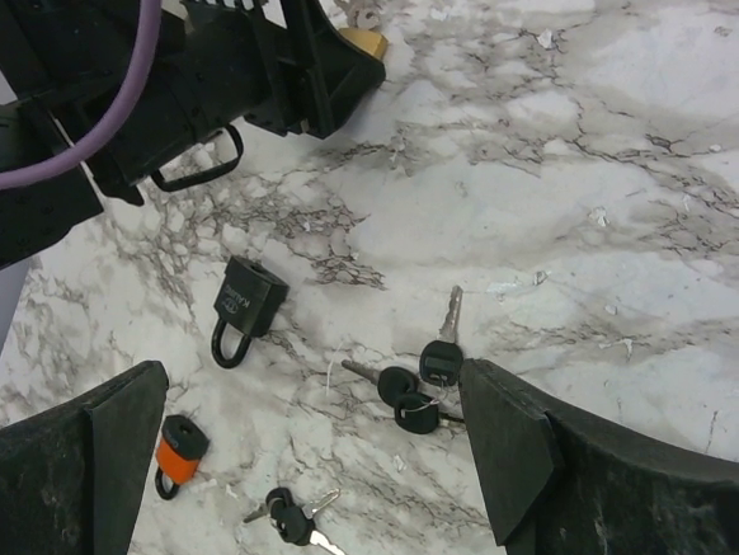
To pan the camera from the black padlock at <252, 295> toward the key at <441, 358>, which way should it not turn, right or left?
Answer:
left
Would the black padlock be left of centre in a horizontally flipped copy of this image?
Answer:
no
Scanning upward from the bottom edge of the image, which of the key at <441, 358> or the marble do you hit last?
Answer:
the marble
